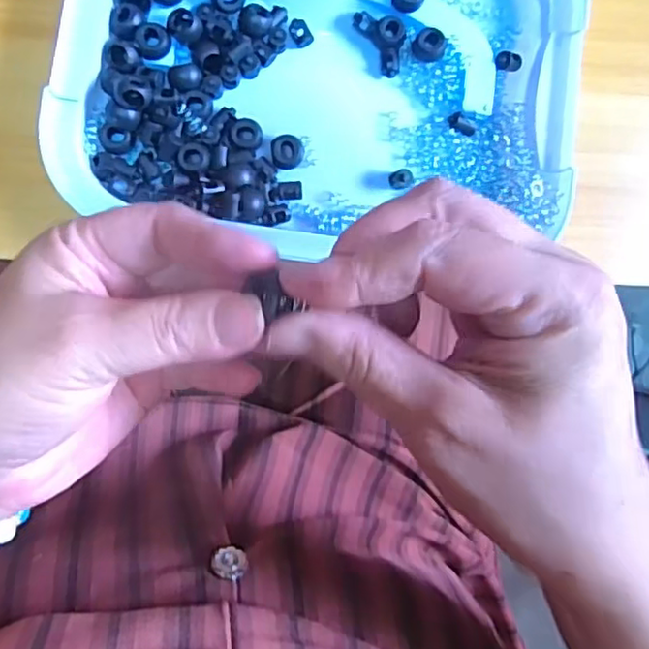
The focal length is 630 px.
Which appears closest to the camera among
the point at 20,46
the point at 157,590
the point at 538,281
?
the point at 538,281

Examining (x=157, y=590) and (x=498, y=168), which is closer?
(x=157, y=590)

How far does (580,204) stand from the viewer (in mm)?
534

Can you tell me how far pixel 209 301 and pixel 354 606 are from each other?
0.163m

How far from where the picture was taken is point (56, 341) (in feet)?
0.587

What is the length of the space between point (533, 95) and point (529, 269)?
19.7cm

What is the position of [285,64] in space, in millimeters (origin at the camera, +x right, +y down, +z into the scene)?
(-22, -142, 321)

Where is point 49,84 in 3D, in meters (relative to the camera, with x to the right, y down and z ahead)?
(-0.133, -0.116, 0.280)

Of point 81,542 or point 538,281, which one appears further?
point 81,542

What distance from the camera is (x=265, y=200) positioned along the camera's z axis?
12.34 inches

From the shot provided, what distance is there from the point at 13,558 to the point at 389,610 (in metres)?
0.163

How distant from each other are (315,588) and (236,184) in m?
0.186

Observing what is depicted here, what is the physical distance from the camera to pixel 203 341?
0.619 feet

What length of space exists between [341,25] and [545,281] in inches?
8.76

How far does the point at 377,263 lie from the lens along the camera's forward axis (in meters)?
0.174

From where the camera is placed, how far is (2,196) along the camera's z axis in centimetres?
30.9

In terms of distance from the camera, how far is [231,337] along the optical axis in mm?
188

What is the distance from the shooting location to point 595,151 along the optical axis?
51.4 centimetres

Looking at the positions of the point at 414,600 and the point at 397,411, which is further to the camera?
the point at 414,600

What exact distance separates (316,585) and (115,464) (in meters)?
0.134

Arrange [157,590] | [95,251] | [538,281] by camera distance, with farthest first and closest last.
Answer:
[157,590] > [95,251] > [538,281]

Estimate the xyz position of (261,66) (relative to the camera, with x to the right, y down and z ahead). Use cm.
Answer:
(-3.4, -13.9, 31.6)

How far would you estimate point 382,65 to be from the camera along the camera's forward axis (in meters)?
0.325
